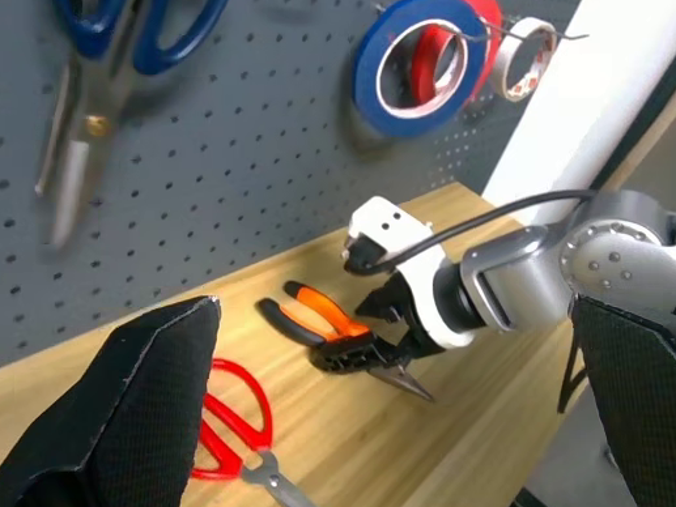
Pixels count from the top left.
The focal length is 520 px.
distance from camera to the surface at (255, 433)?
Answer: 33.8 cm
Tell me how far into the scene the surface at (203, 122) sits, measured from the camera.
Answer: 32.9 cm
Kindly provide the distance between the surface at (501, 413) and the surface at (93, 28).
Answer: 38.6 cm
What's the camera's distance to the surface at (501, 413)?
Answer: 41.9 cm
Is the surface at (182, 362) farther from the camera than the surface at (222, 197), or is it the other way around?
Answer: The surface at (222, 197)
So which is further, the surface at (114, 169) or the surface at (93, 28)?
Answer: The surface at (114, 169)
